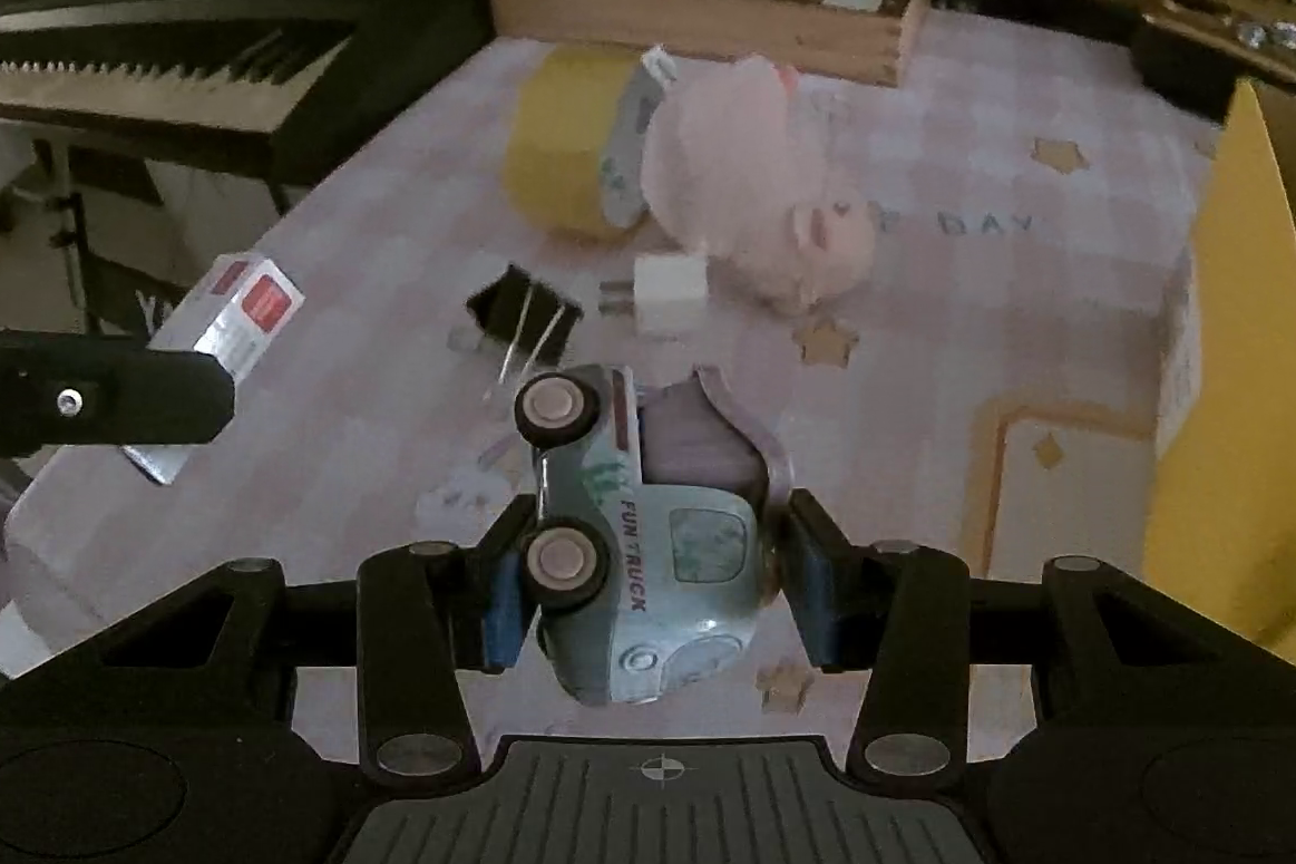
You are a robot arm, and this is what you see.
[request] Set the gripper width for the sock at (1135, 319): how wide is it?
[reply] not in frame
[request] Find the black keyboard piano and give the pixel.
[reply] (218, 32)
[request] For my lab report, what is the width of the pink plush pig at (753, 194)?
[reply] roughly 7.2 cm
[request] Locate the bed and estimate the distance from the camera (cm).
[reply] not found
